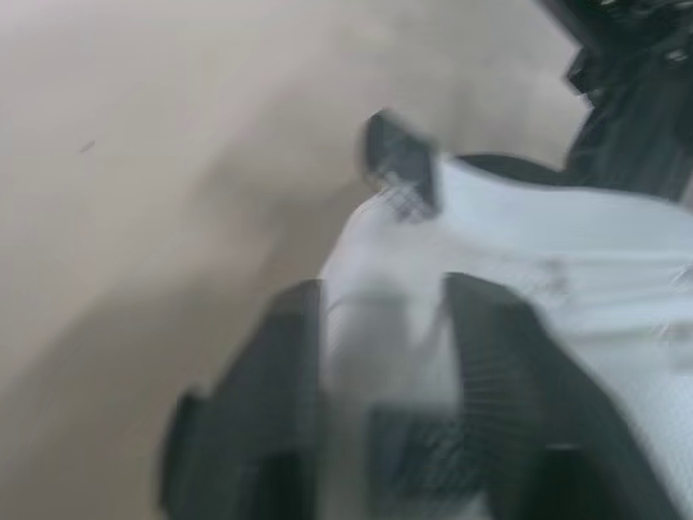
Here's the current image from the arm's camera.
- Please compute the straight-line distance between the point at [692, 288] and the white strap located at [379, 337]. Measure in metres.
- 0.070 metres.
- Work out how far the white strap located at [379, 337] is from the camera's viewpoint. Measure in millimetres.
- 102 millimetres.
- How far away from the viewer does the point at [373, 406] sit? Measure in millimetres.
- 92 millimetres.
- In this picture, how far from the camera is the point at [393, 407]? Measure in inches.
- 3.6 inches.
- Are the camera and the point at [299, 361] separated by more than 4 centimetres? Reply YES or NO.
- YES.
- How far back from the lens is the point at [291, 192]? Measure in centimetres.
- 17.2 centimetres.
